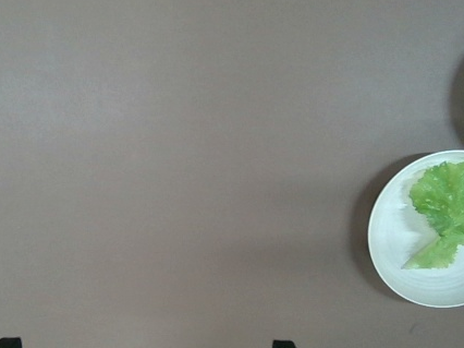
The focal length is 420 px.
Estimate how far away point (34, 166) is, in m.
0.624
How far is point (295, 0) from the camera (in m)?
0.573
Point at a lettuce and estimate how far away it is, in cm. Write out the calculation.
Pixel: (459, 204)
Opposite edges: (451, 263), (458, 163)
Span in pixels = sqrt((458 - 451)**2 + (263 - 163)**2) = 100 px
True span ~ 14.5 cm
Distance from the camera = focal length * true span / span in pixels = 420 * 14.5 / 100 = 60.9 cm
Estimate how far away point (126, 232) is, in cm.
63.4
